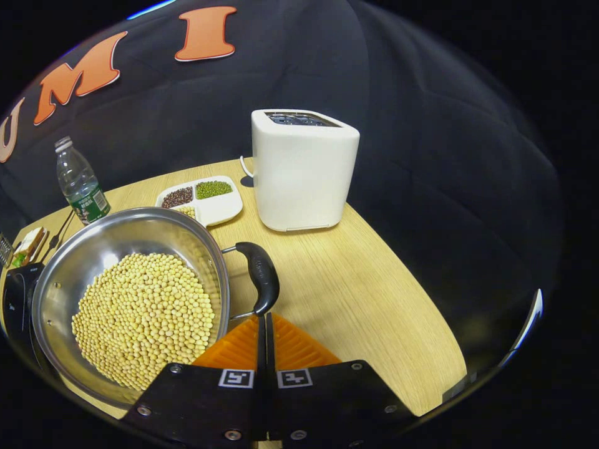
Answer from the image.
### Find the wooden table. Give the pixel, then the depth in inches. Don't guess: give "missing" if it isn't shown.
(362, 287), 8.7 in

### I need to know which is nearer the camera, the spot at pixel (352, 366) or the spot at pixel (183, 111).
the spot at pixel (352, 366)

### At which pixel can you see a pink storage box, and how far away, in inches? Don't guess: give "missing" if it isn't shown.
missing

